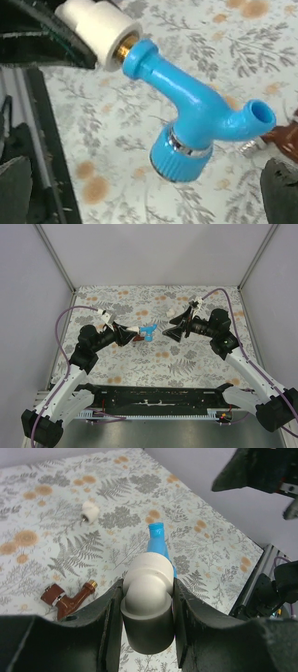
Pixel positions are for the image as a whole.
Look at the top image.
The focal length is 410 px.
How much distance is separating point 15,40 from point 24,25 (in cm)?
1.4

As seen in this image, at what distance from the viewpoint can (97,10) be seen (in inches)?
10.30

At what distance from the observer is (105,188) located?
53.9 centimetres

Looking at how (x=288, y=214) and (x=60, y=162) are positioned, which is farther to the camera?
(x=60, y=162)

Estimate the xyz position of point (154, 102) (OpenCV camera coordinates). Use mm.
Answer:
(8, -13, 590)

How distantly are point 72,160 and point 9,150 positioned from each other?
99 mm

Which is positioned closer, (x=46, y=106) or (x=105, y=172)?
(x=105, y=172)

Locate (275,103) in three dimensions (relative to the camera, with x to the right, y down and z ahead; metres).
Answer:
(0.158, -0.010, 0.502)

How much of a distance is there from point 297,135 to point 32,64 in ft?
0.972

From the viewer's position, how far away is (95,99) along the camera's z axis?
64.8cm

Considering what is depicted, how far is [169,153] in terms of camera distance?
260 mm

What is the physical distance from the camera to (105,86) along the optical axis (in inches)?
25.79

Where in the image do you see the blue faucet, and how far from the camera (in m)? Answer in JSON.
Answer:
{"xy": [188, 119], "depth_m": 0.246}

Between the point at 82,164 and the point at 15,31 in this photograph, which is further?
the point at 82,164

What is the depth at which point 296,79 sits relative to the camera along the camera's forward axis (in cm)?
51.0

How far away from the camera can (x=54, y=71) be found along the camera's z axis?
0.737 m

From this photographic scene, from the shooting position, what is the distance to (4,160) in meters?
0.560

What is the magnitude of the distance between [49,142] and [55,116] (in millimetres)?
49
